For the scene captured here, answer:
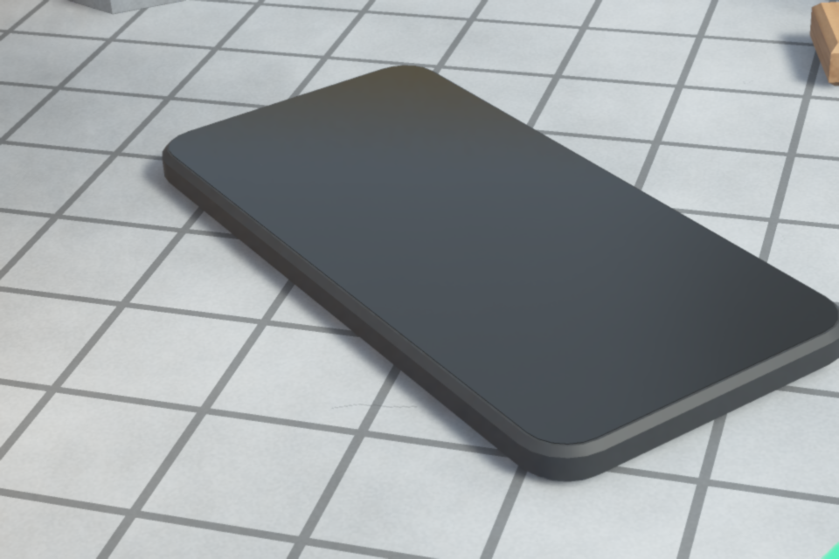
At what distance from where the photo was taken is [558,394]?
0.328 metres

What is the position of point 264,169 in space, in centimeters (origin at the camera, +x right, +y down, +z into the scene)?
(-3.6, -2.5, 41.0)

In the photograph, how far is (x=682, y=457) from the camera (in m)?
0.323

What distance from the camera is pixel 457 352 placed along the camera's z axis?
341mm

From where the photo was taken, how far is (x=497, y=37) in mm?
488

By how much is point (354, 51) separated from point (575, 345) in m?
0.169

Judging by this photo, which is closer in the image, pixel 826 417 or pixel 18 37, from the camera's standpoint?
pixel 826 417

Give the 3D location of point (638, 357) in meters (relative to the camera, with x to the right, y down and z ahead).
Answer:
(0.042, 0.015, 0.337)

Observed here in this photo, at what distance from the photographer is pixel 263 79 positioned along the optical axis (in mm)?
472

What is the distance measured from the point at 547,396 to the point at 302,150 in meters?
0.116

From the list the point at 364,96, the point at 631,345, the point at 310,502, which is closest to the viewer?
the point at 310,502

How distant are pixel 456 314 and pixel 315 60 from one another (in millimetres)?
149

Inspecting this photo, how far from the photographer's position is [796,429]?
32.9 centimetres

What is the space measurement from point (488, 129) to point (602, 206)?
0.046 meters

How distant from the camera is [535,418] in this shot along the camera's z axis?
0.321 m

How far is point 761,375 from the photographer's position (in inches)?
13.09

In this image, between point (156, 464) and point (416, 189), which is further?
point (416, 189)

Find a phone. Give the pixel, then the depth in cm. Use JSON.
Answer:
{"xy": [504, 268], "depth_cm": 36.7}
